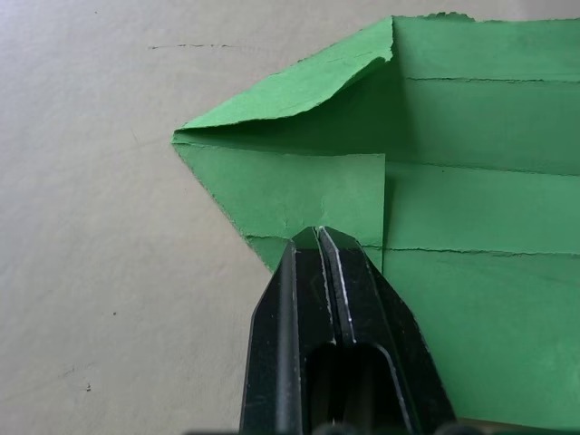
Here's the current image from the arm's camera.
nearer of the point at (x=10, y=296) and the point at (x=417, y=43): the point at (x=10, y=296)
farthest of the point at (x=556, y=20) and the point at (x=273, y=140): the point at (x=556, y=20)
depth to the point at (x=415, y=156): 4.5 inches
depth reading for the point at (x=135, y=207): 4.4 inches
